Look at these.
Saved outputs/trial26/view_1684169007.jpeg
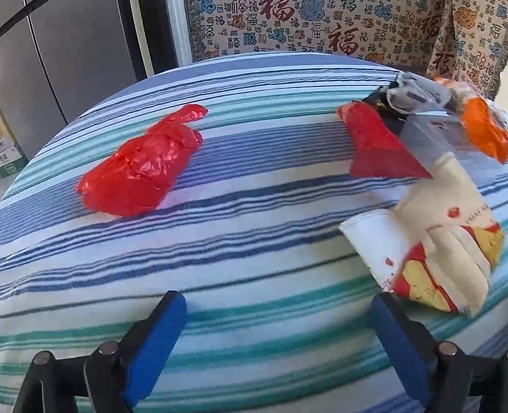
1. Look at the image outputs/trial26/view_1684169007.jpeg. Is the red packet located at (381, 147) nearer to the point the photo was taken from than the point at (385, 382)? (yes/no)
no
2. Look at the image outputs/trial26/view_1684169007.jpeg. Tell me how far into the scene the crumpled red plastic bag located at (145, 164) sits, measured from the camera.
140 mm
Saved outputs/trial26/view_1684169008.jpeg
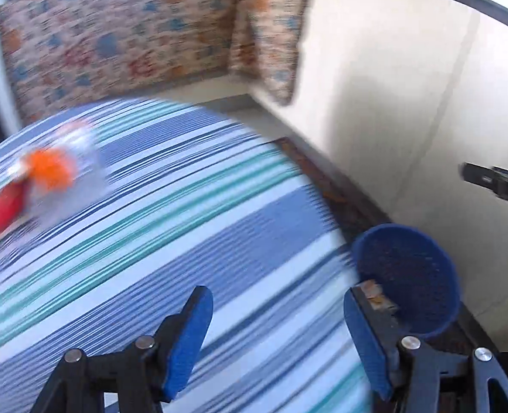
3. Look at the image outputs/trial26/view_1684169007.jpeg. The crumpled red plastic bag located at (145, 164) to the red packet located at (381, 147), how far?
129 mm
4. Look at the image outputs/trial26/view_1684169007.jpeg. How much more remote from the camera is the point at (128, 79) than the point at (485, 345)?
732 mm
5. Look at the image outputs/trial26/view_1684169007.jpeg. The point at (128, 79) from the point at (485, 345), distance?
1085 mm
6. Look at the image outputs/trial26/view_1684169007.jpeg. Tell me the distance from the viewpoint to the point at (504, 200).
145 mm
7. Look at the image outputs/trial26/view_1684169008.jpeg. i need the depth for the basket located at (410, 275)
536 mm
